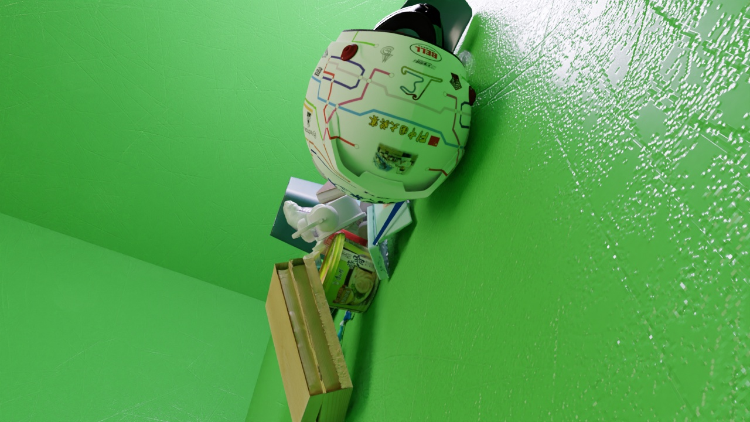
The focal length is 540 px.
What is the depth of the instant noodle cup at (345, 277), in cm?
100.4
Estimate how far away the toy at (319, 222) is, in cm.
121.5
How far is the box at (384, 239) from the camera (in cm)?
95.8
